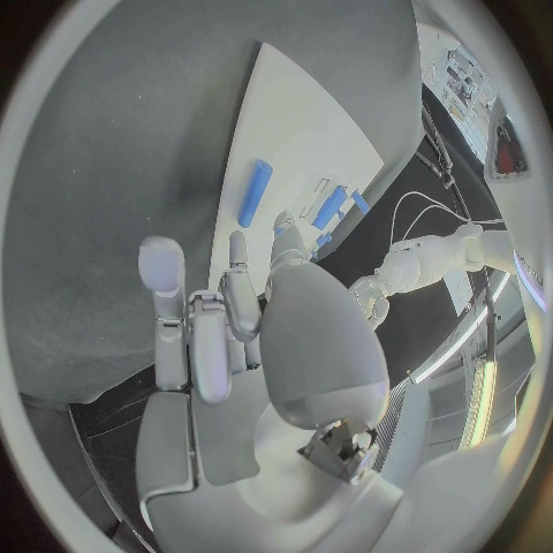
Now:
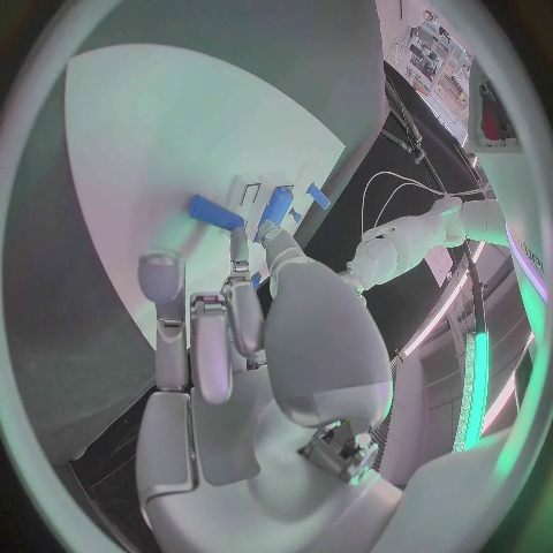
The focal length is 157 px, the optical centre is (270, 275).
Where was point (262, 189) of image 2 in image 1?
[329, 183]
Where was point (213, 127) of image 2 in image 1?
[315, 132]
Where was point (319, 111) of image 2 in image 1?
[371, 133]
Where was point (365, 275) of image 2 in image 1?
[391, 281]
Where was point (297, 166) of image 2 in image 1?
[349, 172]
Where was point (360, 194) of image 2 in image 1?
[392, 208]
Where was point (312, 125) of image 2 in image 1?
[365, 143]
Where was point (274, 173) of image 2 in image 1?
[335, 174]
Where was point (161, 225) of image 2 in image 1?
[267, 186]
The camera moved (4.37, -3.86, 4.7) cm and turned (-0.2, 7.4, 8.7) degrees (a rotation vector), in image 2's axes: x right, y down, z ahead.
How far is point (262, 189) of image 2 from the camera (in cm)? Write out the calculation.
In image 1: (329, 183)
Lens distortion: too large to triangulate
Depth by eye ≈ 13.9 cm
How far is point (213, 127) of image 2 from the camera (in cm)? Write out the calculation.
In image 1: (315, 132)
Lens distortion: too large to triangulate
Depth by eye ≈ 7.5 cm
